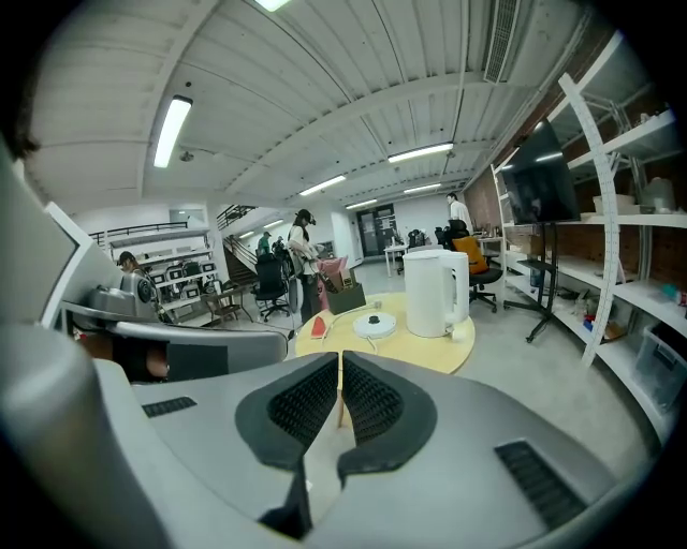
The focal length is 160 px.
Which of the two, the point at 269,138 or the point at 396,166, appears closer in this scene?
the point at 269,138

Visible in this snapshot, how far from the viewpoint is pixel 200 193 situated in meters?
2.699

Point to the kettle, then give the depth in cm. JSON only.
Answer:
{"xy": [434, 291], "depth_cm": 37.2}

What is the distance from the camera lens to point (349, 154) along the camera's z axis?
9.798ft

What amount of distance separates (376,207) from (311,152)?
3150 millimetres

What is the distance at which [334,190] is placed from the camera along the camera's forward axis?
487.8cm

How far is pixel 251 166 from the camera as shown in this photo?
2594 millimetres

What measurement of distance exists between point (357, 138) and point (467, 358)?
339.9cm

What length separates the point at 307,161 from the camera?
2982mm

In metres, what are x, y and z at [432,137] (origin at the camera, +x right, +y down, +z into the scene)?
(1.806, -2.663, 2.417)

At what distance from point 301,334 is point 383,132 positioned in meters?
3.345

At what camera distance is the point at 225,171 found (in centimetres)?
247.1

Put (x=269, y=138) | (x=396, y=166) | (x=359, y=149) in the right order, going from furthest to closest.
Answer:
(x=396, y=166) → (x=359, y=149) → (x=269, y=138)

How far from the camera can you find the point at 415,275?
399 millimetres

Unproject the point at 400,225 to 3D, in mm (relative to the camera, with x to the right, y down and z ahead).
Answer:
(2044, -1571, 5235)

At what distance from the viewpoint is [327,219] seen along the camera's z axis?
17.154 feet

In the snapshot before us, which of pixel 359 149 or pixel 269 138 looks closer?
pixel 269 138

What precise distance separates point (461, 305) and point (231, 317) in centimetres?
370.6
